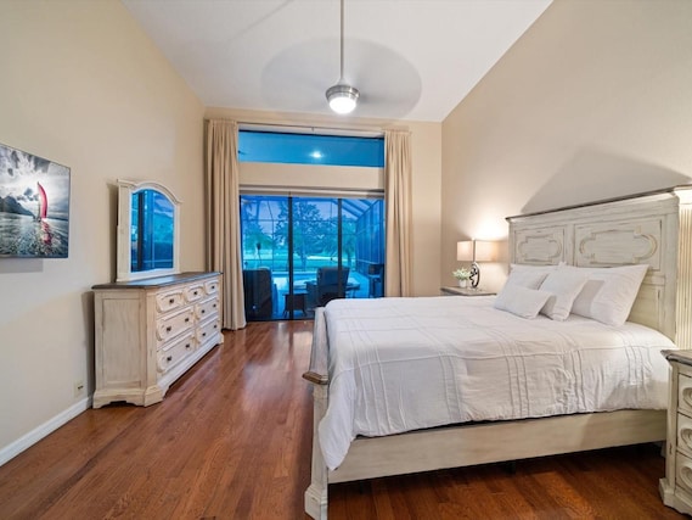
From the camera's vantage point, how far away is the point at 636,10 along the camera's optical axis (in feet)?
6.14

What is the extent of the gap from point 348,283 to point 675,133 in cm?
420

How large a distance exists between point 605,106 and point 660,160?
24.3 inches

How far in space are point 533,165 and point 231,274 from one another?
161 inches

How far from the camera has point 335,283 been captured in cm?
514

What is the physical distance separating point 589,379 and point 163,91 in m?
4.54

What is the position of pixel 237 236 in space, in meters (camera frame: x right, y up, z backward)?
(-1.63, 0.35, -4.57)

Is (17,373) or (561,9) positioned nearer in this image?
(17,373)

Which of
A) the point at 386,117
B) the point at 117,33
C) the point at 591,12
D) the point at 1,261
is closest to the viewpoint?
the point at 1,261

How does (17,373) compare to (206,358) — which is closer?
(17,373)

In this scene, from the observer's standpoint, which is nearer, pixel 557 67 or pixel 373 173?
pixel 557 67

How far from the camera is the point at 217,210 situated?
444 cm

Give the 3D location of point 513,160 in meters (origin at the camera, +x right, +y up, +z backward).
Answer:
(1.81, 1.07, -3.08)

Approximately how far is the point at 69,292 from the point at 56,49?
1.62m

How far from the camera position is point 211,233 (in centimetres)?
451

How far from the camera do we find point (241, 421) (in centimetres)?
208

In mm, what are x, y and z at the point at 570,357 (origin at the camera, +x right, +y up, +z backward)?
(1167, -503, -1466)

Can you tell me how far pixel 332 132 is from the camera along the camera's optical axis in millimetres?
4778

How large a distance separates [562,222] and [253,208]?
13.9 feet

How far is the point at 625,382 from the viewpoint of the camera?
4.87 feet

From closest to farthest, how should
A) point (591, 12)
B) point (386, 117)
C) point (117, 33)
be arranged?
point (591, 12) → point (117, 33) → point (386, 117)

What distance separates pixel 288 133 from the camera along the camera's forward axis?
4.86m

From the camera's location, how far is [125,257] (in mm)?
2614
